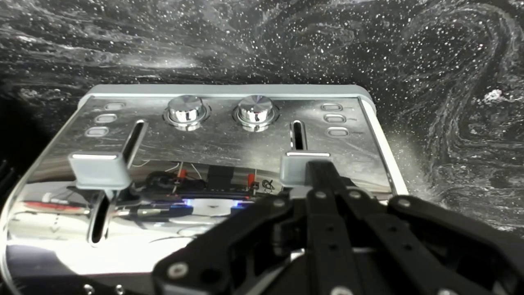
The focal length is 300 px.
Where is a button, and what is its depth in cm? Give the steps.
Location: (106, 118)
Edge pixels: (95, 118), (116, 118)
Span in pixels = 116 - 95 = 21 px
Actual span ~ 1.7 cm
Depth = focal length * actual span / span in pixels = 300 * 1.7 / 21 = 24.3 cm
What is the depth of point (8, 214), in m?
0.18
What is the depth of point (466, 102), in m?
0.30
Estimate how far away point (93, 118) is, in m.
0.24
